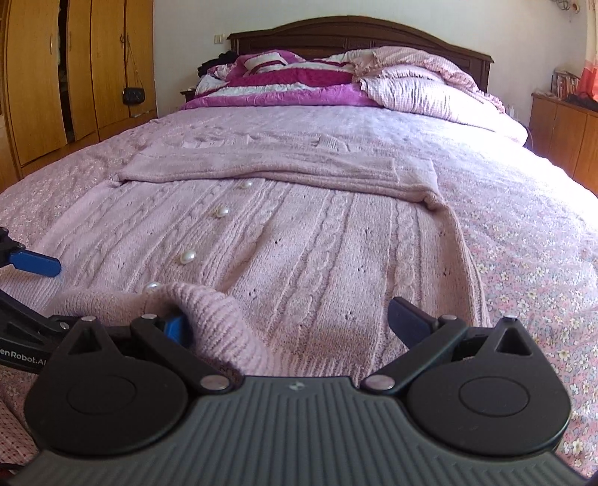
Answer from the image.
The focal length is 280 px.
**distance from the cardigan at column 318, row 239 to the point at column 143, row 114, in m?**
2.87 metres

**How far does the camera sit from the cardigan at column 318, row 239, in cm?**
24 centimetres

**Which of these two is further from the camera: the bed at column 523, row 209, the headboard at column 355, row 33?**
The headboard

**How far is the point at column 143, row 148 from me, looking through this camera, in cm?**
58 centimetres

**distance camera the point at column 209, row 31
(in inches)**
78 inches

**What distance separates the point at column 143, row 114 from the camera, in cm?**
232 centimetres

